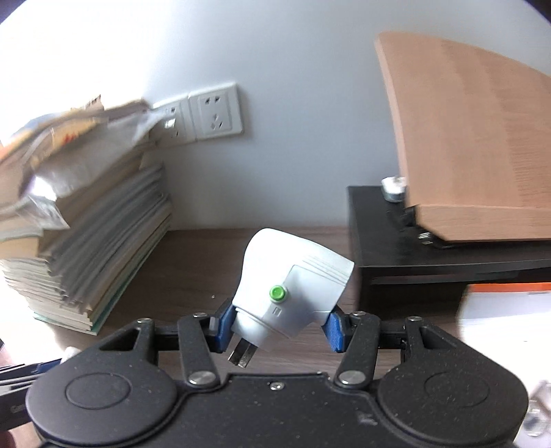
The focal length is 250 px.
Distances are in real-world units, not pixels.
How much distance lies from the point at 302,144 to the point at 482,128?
0.286 m

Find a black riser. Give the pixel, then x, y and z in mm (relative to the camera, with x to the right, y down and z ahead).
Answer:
(382,247), at (103, 4, 234)

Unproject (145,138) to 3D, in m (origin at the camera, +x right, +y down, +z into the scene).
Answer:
(-0.240, -0.194, 0.401)

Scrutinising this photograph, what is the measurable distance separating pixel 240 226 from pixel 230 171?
10.7 cm

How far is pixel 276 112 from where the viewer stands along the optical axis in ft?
1.254

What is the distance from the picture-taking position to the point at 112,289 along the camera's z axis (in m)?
0.311

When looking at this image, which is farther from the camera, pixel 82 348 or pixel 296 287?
pixel 82 348

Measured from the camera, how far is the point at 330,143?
393mm

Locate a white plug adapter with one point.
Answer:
[293, 289]

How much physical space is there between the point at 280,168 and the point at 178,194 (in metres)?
0.219

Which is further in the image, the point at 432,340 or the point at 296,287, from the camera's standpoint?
the point at 296,287

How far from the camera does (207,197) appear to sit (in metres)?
0.491

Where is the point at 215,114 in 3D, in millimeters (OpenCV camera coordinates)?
(-104, -222, 394)

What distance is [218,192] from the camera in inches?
18.92

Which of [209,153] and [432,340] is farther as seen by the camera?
[209,153]

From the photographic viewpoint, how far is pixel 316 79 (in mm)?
340

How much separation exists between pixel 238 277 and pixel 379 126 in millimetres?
320

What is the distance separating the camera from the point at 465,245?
221 mm

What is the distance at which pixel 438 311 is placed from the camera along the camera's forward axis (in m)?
0.242
